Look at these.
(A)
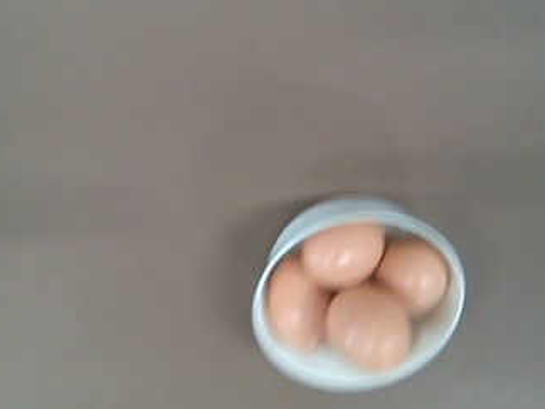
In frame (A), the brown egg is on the right.
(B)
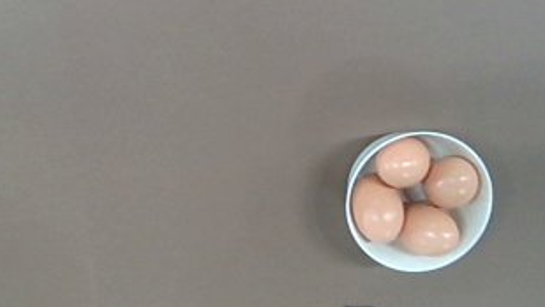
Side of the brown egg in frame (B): right.
